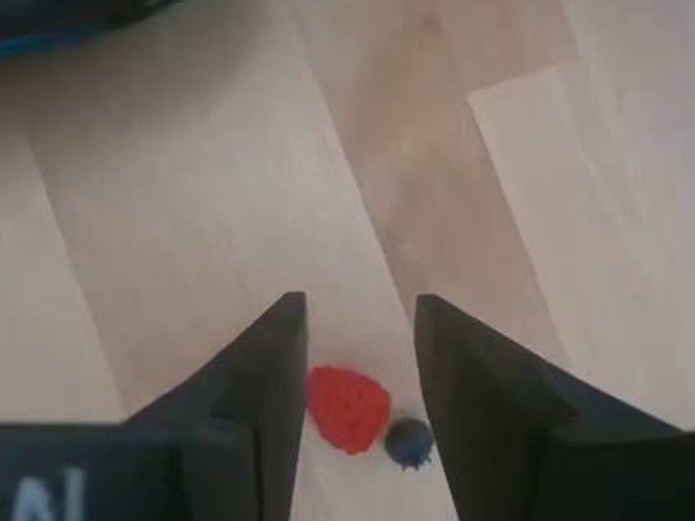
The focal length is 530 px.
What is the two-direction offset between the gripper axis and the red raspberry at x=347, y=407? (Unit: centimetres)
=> left by 0.1 cm and down by 4.4 cm
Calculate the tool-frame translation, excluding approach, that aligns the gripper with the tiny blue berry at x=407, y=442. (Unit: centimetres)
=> right by 1.8 cm and down by 5.9 cm
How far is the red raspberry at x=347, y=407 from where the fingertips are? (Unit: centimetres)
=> 5.6 cm
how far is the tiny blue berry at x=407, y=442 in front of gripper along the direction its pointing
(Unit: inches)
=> 1.4 in
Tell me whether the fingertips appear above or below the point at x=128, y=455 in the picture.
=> above
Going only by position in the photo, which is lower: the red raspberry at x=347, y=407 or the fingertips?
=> the red raspberry at x=347, y=407
